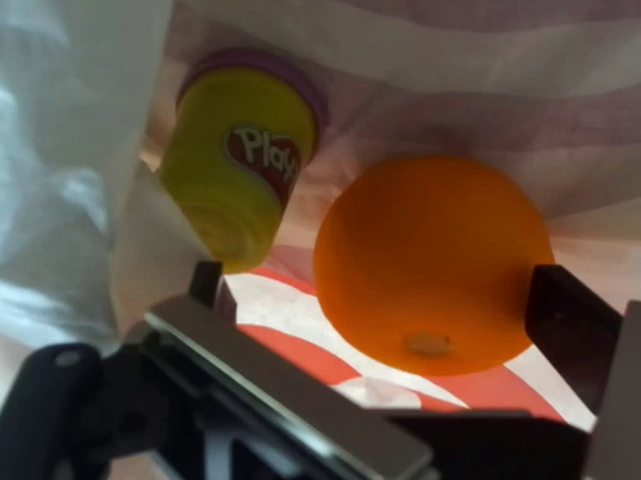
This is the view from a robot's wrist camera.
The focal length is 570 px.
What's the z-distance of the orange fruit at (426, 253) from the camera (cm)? Estimated at 15.7 cm.
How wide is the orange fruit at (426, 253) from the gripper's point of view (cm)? My estimate is 6.2 cm.
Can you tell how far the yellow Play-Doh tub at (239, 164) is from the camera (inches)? About 6.0 in.
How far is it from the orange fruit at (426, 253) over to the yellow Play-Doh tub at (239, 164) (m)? Best guess: 0.057 m.
